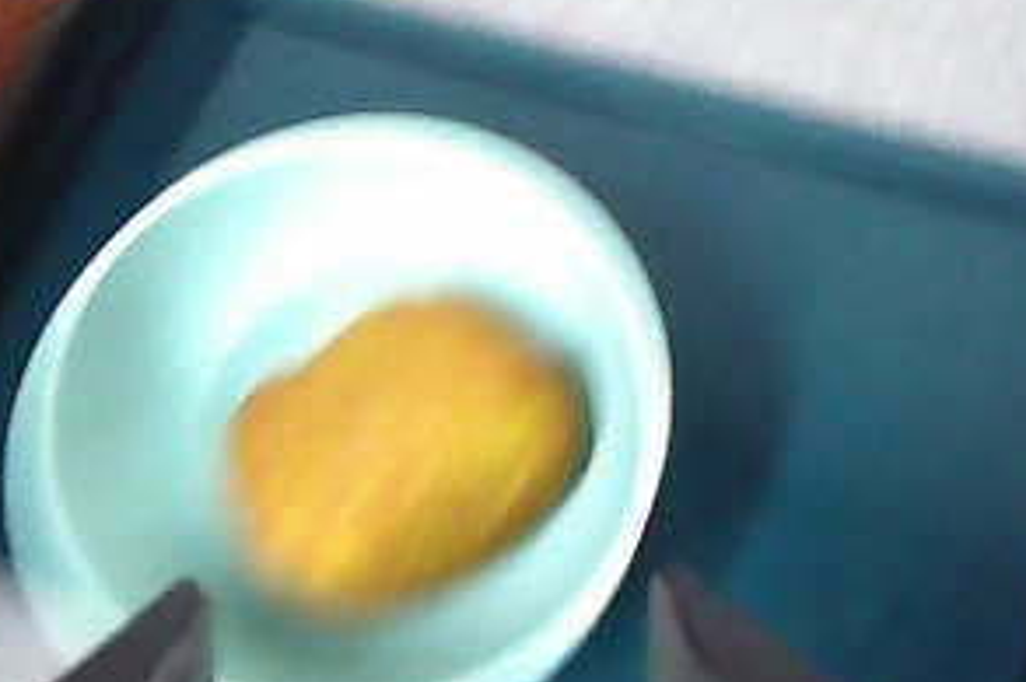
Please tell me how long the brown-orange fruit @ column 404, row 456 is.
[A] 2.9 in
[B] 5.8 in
A
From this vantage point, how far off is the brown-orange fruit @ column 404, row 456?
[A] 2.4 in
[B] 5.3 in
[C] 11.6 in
C
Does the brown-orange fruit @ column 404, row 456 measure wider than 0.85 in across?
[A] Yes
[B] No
A
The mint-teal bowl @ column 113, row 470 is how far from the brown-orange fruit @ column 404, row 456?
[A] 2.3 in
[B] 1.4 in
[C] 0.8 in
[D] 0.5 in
A
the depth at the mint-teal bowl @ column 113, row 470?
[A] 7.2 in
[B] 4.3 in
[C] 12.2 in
C
